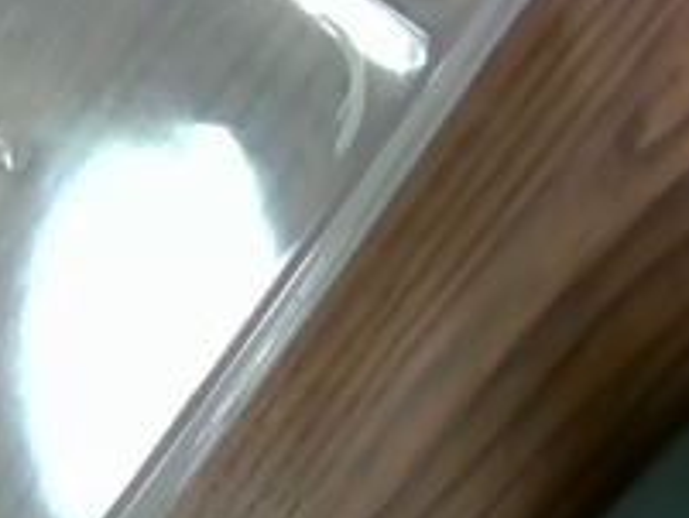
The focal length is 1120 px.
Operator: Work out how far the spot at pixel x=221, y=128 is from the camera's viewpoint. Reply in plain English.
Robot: 0.295 metres or so.
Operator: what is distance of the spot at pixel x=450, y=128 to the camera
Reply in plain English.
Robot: Estimated at 0.298 metres.
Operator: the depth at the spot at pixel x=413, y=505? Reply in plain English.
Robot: About 0.295 metres from the camera.
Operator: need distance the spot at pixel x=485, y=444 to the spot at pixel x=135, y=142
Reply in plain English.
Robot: Just about 0.119 metres.
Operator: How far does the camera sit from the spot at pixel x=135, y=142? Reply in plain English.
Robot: I'd estimate 0.294 metres.
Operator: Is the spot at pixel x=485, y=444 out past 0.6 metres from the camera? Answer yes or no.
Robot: No.
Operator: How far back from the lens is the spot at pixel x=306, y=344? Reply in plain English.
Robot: Maybe 0.296 metres.
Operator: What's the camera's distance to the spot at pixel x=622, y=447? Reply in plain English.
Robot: Roughly 0.297 metres.
